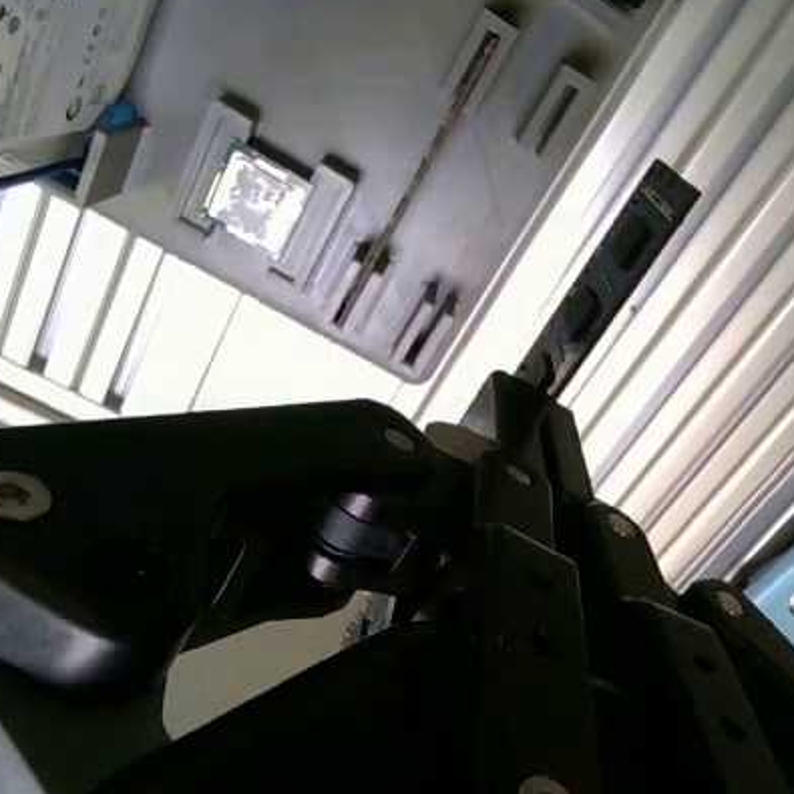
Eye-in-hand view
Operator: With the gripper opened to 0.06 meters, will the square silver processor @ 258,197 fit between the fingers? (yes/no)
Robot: Yes.
